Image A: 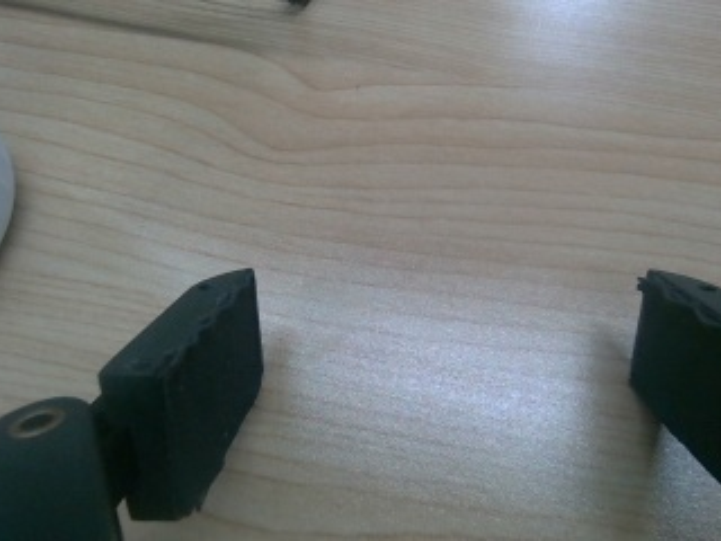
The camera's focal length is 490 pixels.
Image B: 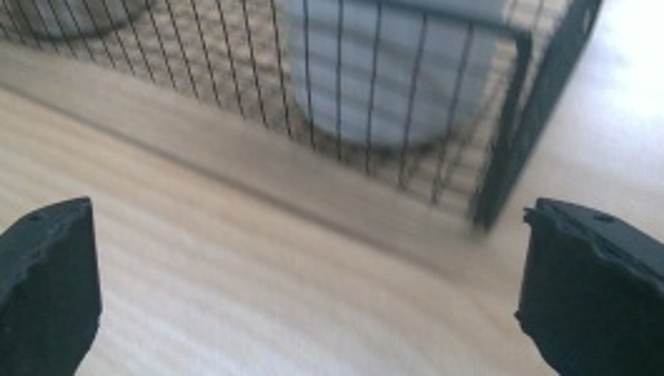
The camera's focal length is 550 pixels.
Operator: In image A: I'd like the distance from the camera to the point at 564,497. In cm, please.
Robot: 9.0 centimetres
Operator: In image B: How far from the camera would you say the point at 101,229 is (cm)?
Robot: 20.0 centimetres
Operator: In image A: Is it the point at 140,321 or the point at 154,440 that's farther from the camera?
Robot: the point at 140,321
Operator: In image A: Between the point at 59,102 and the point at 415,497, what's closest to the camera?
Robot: the point at 415,497
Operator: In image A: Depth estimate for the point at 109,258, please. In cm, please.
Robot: 12.4 centimetres
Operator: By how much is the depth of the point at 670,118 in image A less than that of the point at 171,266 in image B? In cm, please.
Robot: 5.7 centimetres
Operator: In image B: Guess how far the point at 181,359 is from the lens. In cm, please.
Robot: 16.5 centimetres
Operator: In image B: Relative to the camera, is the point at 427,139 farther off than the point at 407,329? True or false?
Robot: true
